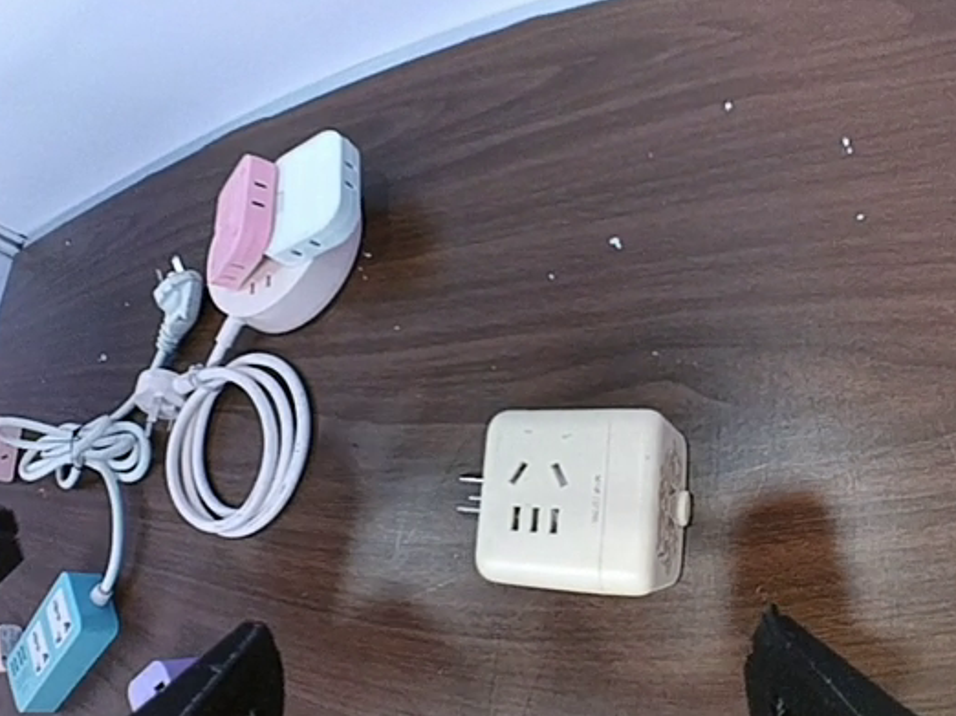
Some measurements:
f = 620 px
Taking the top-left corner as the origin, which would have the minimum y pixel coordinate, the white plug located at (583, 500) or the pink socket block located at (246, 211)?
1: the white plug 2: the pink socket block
2: the pink socket block
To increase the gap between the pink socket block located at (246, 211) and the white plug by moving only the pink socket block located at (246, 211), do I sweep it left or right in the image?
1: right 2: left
2: left
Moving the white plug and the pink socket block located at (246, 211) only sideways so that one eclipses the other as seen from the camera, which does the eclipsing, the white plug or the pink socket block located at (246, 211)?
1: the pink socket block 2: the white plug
2: the white plug
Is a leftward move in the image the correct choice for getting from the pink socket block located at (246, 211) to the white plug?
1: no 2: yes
1: no
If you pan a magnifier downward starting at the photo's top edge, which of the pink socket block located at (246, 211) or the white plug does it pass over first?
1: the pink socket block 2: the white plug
1: the pink socket block
